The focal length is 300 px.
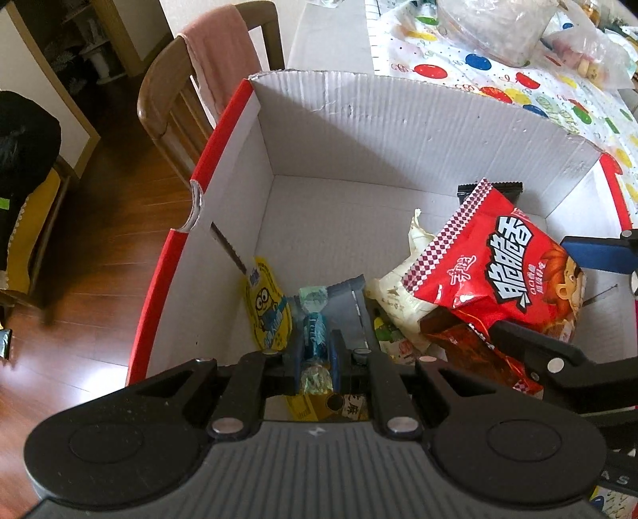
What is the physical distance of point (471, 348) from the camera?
0.147 metres

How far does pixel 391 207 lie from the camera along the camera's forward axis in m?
0.242

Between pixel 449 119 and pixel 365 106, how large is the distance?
2.34 inches

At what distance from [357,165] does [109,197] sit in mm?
1495

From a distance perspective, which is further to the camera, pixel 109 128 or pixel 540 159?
pixel 109 128

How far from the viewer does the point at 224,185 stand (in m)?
0.161

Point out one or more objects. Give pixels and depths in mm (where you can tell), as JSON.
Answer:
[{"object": "cardboard box", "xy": [399, 132], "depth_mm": 194}, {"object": "teal candy", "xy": [313, 339]}]

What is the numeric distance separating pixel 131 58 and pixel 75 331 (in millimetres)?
2078

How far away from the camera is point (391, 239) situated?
232 mm

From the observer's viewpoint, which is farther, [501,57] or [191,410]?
[501,57]

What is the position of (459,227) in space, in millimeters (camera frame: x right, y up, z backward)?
(82, 22, -156)

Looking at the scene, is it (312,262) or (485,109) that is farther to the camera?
(312,262)

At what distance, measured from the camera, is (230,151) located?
15.9cm

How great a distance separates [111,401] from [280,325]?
136 millimetres

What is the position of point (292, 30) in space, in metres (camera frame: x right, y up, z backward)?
(-0.071, 0.709, -0.694)

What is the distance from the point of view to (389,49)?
0.328 metres

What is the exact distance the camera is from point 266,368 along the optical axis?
9.1 centimetres

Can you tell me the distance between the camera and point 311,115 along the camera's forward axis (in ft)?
0.637
